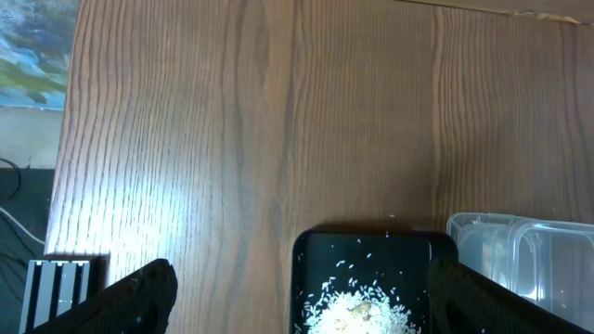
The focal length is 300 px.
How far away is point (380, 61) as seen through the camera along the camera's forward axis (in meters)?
0.397

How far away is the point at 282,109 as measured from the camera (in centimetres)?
37.4

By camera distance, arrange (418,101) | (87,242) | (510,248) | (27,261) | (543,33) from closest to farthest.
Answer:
1. (510,248)
2. (87,242)
3. (418,101)
4. (543,33)
5. (27,261)

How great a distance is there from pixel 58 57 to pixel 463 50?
83.6 cm

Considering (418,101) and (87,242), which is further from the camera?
(418,101)

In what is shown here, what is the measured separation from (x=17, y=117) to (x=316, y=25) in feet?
4.176

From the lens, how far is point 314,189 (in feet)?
1.210

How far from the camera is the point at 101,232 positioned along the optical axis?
13.22 inches

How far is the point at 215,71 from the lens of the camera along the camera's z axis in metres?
0.369

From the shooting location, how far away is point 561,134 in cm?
41.9

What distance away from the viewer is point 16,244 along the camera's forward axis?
1054 mm

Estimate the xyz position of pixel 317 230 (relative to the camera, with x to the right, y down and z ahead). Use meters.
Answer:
(0.022, 0.075, 0.363)

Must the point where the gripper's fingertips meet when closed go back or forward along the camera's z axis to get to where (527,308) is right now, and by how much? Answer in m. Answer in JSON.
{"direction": "back", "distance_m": 0.035}

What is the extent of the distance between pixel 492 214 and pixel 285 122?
29.5 centimetres

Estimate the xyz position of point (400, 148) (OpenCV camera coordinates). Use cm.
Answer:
(13.0, -2.4, 38.8)

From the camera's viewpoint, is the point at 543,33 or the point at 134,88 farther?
the point at 543,33

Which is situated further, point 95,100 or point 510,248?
point 95,100

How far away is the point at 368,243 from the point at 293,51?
258mm

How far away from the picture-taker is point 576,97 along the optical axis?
42.7 centimetres

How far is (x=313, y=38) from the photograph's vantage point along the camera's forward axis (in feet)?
1.275

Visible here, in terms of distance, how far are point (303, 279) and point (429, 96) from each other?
28.6cm

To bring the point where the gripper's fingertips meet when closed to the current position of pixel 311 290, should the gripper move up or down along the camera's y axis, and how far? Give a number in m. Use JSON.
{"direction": "down", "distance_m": 0.111}

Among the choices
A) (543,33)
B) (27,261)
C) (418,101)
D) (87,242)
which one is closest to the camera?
(87,242)

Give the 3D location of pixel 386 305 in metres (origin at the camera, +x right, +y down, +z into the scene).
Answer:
(0.105, 0.166, 0.361)

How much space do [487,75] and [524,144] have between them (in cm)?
10.7

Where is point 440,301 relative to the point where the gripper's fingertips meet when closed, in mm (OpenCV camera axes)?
(42, 5, -8)

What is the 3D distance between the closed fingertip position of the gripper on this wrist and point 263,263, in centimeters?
27.3
